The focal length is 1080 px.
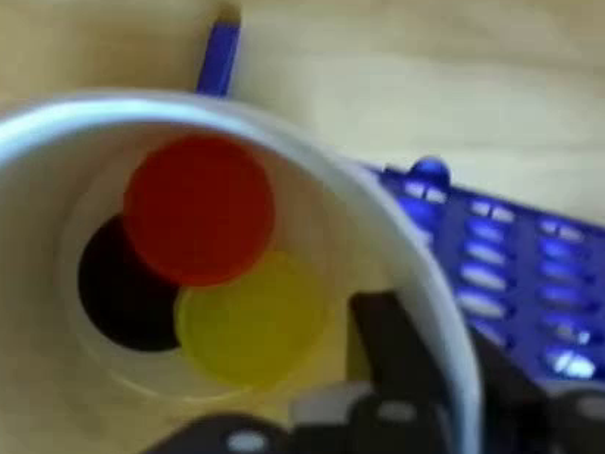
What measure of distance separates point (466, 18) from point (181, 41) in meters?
0.161

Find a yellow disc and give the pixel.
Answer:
[253, 319]

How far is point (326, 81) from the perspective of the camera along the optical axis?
61.1 centimetres

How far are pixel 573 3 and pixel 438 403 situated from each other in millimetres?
472

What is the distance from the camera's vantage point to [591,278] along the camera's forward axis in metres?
0.470

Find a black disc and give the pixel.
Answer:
(127, 290)

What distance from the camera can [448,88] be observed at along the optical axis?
0.598m

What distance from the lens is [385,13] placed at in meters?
0.592

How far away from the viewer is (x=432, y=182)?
0.540m

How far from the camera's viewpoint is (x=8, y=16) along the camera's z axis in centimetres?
63.1

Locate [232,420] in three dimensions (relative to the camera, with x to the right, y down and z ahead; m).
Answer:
(-0.008, 0.022, 0.123)

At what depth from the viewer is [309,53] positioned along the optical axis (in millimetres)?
608

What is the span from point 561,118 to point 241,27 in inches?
7.19

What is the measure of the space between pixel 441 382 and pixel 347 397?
1.3cm

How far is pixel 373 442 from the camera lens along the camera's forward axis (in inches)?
4.87

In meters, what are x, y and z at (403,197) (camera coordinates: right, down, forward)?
(0.046, -0.014, 0.504)

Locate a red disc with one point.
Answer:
(197, 209)
